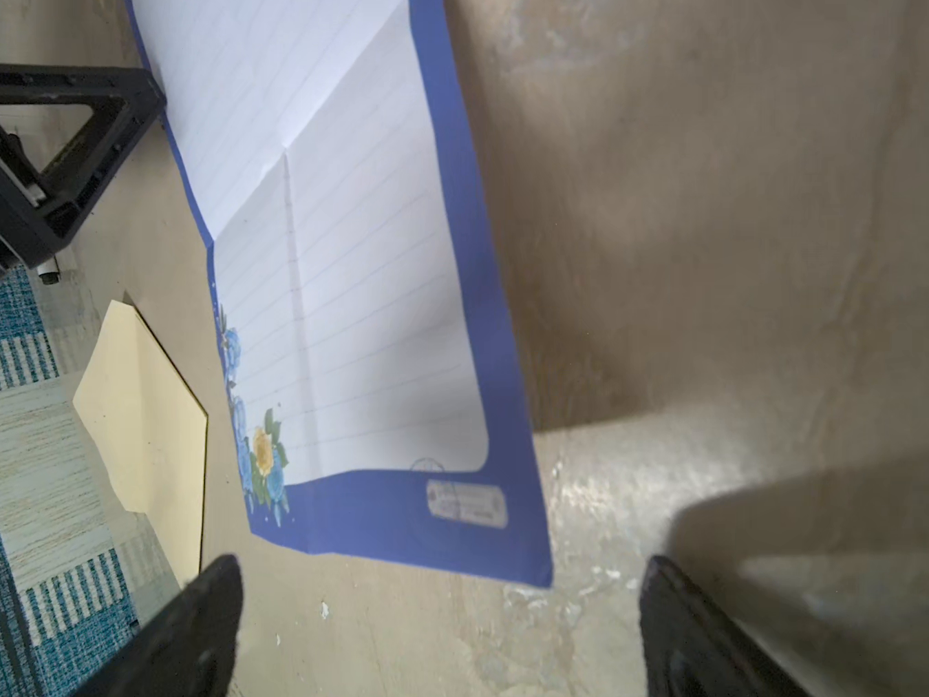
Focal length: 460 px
The left-right offset of the paper seen at (x=140, y=412) with respect to the end effector is 10 inches to the left.
Measured from the camera, the paper seen at (x=140, y=412) is 15 inches away.
